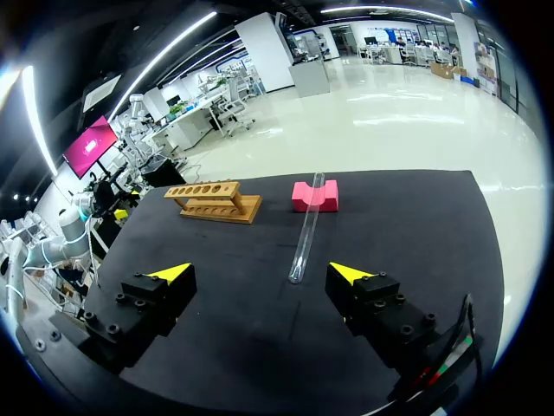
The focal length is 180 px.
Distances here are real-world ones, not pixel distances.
The point at x=306, y=343 lies at a distance from the point at x=233, y=263 of about 0.188 m.
Straight-line distance, the point at x=218, y=155 to the point at x=157, y=113: 4.589 m.
Measured from the camera, the closer of the point at x=306, y=343 and the point at x=210, y=126 is the point at x=306, y=343.
Taking depth into account, the point at x=210, y=126 and the point at x=321, y=206 are 4.266 m apart.
